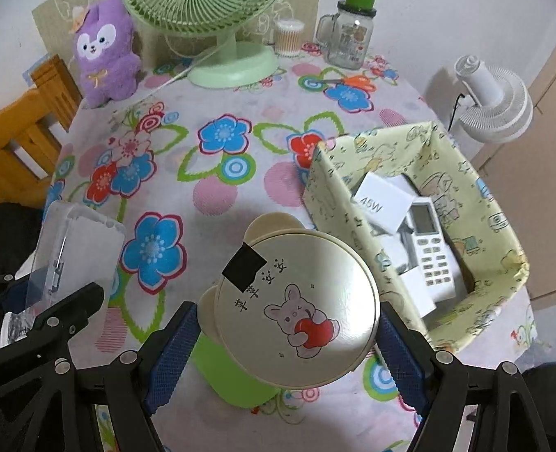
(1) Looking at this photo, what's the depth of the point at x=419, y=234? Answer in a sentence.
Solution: It's roughly 24.0 centimetres from the lens.
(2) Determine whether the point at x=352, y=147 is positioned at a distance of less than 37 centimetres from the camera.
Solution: Yes
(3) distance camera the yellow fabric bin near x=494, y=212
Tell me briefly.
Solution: 18.1 centimetres.
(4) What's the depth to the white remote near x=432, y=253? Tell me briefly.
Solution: Somewhere near 23.1 centimetres.
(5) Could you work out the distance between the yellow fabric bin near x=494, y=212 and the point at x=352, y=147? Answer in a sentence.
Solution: It's about 15.8 centimetres.
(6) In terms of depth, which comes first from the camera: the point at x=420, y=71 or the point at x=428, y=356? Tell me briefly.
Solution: Closer: the point at x=428, y=356
